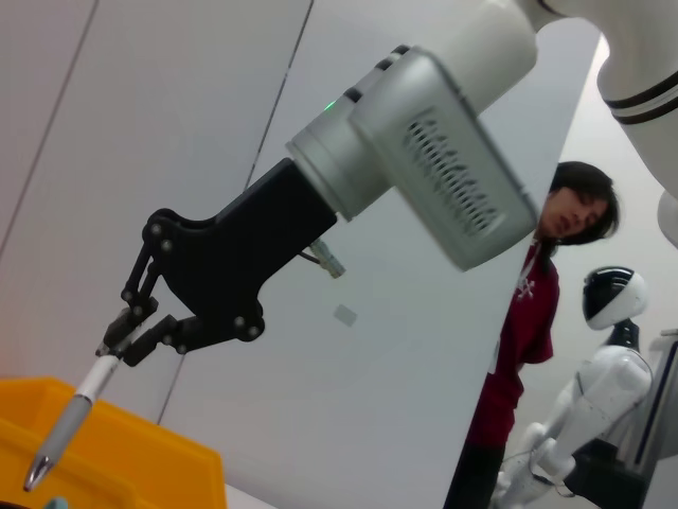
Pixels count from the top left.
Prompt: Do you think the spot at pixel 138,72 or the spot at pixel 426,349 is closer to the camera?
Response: The spot at pixel 138,72, I think.

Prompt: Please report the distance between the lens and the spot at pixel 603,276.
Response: It's about 6.0 ft away.

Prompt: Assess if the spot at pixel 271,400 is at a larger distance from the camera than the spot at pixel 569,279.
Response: No.

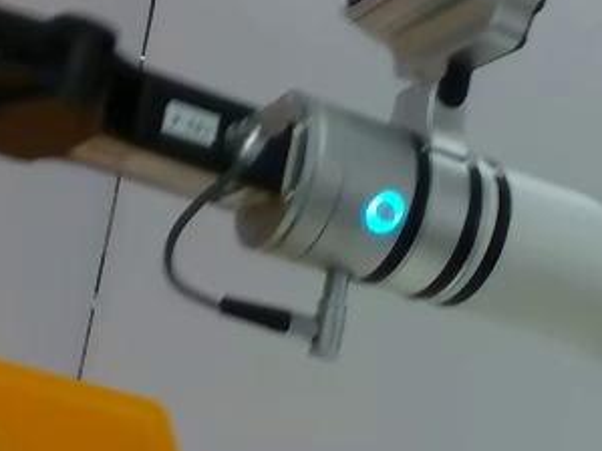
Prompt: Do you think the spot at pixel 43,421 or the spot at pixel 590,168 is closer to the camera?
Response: The spot at pixel 43,421, I think.

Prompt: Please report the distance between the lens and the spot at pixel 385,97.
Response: It's about 2.8 ft away.

